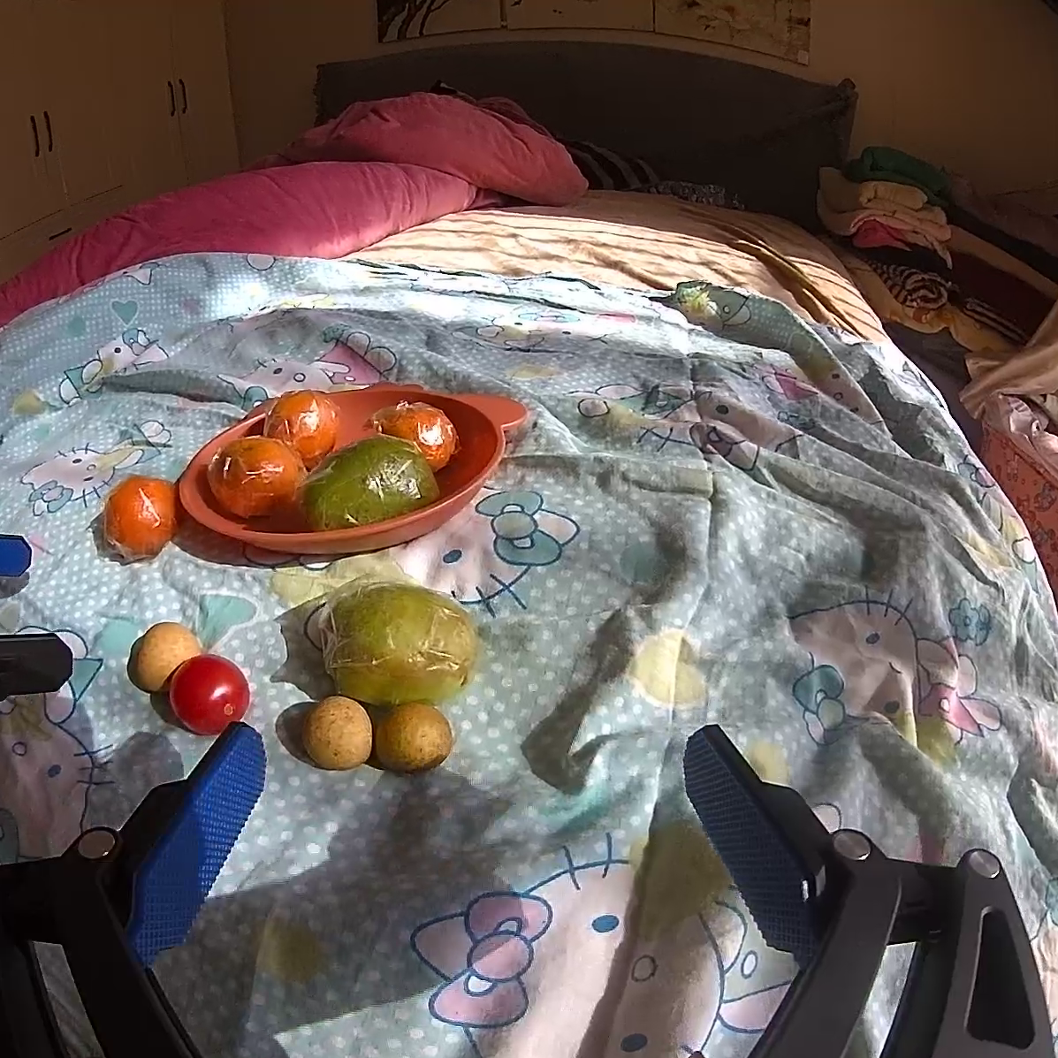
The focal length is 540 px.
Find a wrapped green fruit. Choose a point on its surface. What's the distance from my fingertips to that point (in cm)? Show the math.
Where the fingertips would meet: pixel (478, 732), depth ~ 12.9 cm
Wrapped green fruit: pixel (370, 482), depth ~ 19.4 cm
Forward = object depth - fingertip depth = 19.4 - 12.9 = 6.5 cm
Right of the fingertips ~ -3.9 cm
Down from the fingertips ~ -7.3 cm
Straight-line distance = sqrt(forward**2 + right**2 + down**2) = sqrt(6.5**2 + (-3.9)**2 + (-7.3)**2) = 10.5 cm
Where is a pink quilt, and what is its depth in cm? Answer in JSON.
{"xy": [303, 211], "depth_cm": 55.6}
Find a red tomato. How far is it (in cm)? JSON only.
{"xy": [208, 695], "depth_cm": 16.3}
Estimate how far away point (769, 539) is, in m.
0.20
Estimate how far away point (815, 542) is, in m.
0.20
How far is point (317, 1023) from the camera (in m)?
0.10
